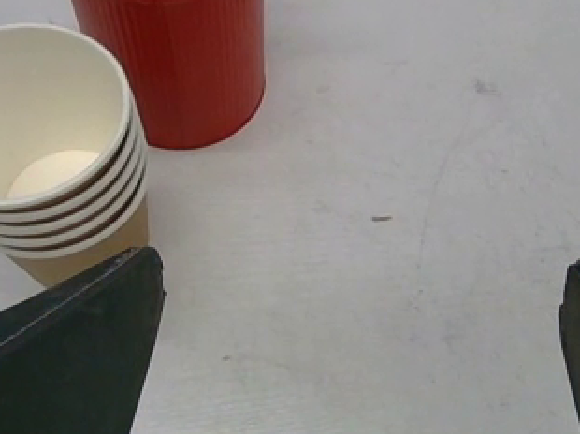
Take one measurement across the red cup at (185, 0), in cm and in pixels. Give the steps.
Physical span ≈ 9.6 cm
Edges: (72, 0), (262, 0)
Span in pixels = 262 − 72 = 190 px
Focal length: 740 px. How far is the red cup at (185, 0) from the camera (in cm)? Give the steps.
Distance = focal length × physical span / span in pixels = 740 × 9.6 / 190 = 37.4 cm
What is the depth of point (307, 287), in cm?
42.5
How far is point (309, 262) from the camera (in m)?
0.432
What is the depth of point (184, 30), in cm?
36.7
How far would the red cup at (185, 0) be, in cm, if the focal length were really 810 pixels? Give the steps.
Distance = focal length × physical span / span in pixels = 810 × 9.6 / 190 = 40.9 cm
